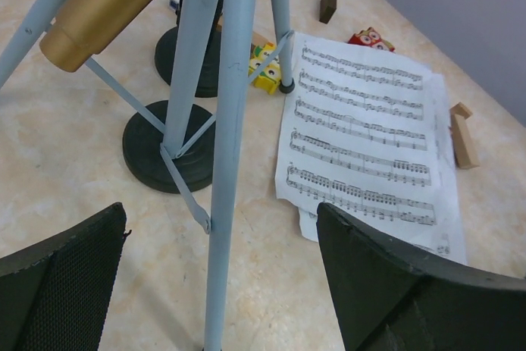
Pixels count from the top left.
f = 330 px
The black round holder at (x=141, y=136) doesn't move. Which way, right or left, does the sheet-music page need to travel in the image to reach it?
left
Measured directly from the gripper's fingertips, is the gold microphone more than 30 centimetres away?
no
Ignoring horizontal offset, is the gold microphone down or up from the sheet-music page in the frame?
up
If the robot picked up the black round holder at (x=141, y=136) and set it down at the gold microphone, would the object move farther from the camera or closer to the camera?
closer
The gold microphone is the goal: which vertical direction on screen gets the black round holder at (x=141, y=136) there?
up
Would carrying the gold microphone to the sheet-music page move it farther from the camera or closer to the camera?
farther
